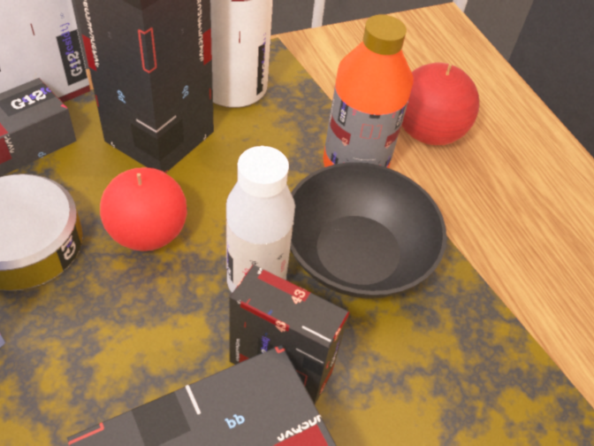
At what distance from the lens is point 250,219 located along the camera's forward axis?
41.3cm

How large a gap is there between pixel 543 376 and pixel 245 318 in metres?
0.23

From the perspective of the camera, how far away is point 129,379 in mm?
444

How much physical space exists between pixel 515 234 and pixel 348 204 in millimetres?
145

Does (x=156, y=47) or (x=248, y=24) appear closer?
(x=156, y=47)

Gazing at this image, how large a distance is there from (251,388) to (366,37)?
0.843ft

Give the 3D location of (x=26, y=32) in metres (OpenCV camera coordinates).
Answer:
(-0.211, -0.149, 0.525)

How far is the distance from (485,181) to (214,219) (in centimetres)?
24.3

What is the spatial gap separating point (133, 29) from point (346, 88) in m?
0.16

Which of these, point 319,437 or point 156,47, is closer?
point 319,437

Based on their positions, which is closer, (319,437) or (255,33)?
(319,437)

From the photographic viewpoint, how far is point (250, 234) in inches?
16.53

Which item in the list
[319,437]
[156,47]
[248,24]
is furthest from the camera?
[248,24]

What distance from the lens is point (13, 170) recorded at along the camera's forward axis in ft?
1.78

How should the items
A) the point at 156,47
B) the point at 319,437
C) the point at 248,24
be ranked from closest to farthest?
the point at 319,437 < the point at 156,47 < the point at 248,24

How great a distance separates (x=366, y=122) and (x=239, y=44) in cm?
13.1

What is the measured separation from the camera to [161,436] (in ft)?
1.16

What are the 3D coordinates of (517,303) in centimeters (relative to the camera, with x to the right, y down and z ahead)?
(17.2, 6.2, 50.8)

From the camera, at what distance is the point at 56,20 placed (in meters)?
0.54

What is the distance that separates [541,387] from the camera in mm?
463

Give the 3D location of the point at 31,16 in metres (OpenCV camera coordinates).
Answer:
(-0.204, -0.159, 0.519)

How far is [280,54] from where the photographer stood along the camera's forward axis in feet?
2.18

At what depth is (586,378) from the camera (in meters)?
0.47
